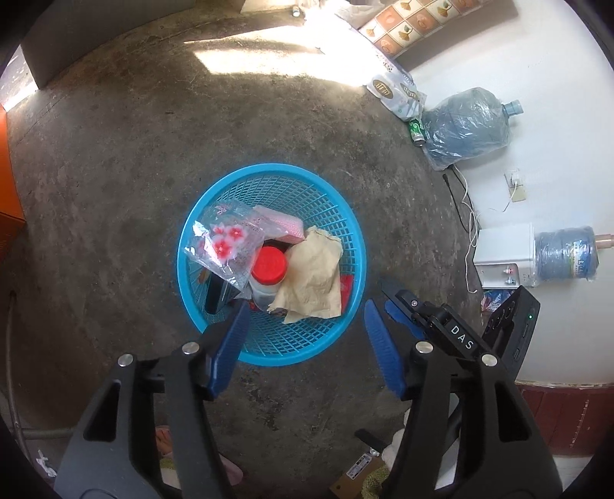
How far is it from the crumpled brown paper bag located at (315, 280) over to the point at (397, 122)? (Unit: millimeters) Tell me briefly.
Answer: ~789mm
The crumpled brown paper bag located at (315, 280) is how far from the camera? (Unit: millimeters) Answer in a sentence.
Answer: I'd say 287mm.
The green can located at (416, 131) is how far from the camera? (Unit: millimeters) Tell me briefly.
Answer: Around 780mm.
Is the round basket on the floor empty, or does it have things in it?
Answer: It has things in it
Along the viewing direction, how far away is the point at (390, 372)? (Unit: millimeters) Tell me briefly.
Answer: About 77mm from the camera.
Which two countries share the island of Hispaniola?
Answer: Haiti and the Dominican Republic share the island of Hispaniola.
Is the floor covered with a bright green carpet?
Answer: No, it's bare and grey
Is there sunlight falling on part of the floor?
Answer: Yes, there is
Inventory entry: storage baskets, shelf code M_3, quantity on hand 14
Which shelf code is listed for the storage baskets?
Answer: M_3
